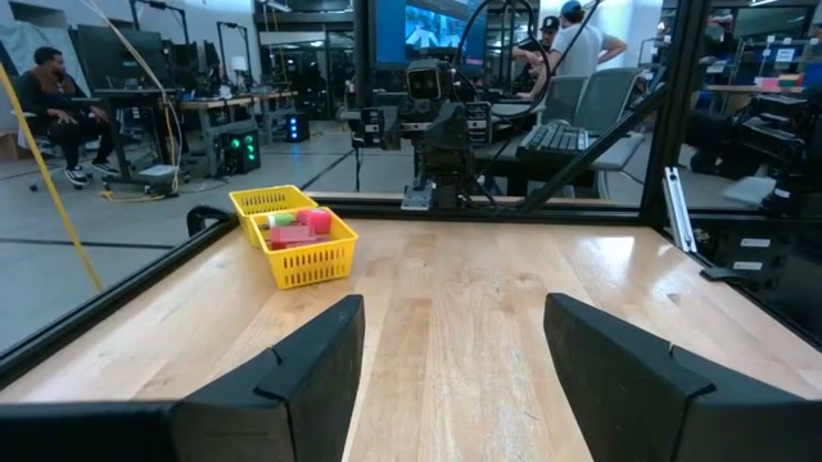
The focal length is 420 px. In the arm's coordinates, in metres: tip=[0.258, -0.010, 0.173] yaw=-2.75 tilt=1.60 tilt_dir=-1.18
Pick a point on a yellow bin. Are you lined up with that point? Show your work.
Yellow bin: pixel (306, 265)
Spot straight below the gripper: below the image
Offset right in the image ≈ -0.139 m
Offset up in the image ≈ 0.361 m
Image right, in the arm's axes = (cos(yaw), sin(yaw)) = (cos(-2.75), sin(-2.75)) = (-0.924, -0.382)
Image up, in the arm's axes = (-sin(yaw), cos(yaw)) = (0.382, -0.924)
Move = offset right × image right + offset up × image up = -0.139 × (-0.924, -0.382) + 0.361 × (0.382, -0.924) = (0.266, -0.280) m
Target = tip + move = (0.258, -0.010) + (0.266, -0.280) = (0.524, -0.290) m
Distance to move = √(0.266² + (-0.280)²) = 0.386 m
Lined up (within 0.02 m)? 0.386 ≥ 0.02, so no
